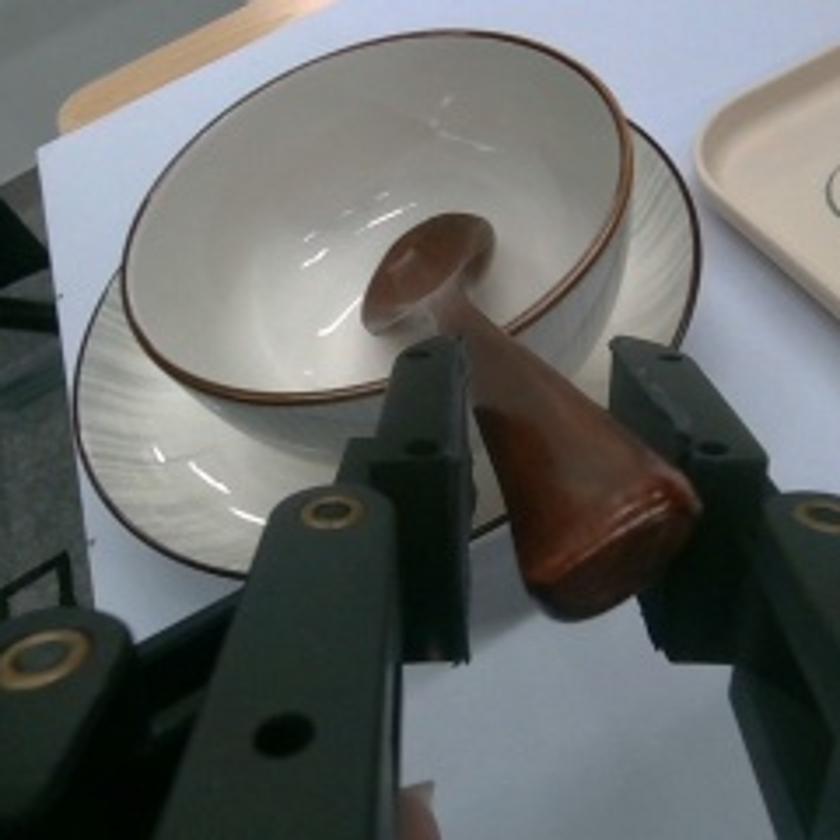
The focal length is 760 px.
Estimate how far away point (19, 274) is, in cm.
123.2
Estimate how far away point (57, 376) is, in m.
1.31
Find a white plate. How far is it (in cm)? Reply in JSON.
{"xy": [190, 481], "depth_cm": 20.1}
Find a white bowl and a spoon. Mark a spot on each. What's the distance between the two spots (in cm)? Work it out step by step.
White bowl: pixel (428, 124), depth ≈ 20.4 cm
Spoon: pixel (603, 502), depth ≈ 8.1 cm
Difference across the image ≈ 9.3 cm
Depth difference = 20.4 - 8.1 = 12.3 cm
Straight-line distance = √(difference across the image² + depth difference²) = √(9.3² + 12.3²) = 15.4 cm
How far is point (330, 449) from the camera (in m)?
0.15
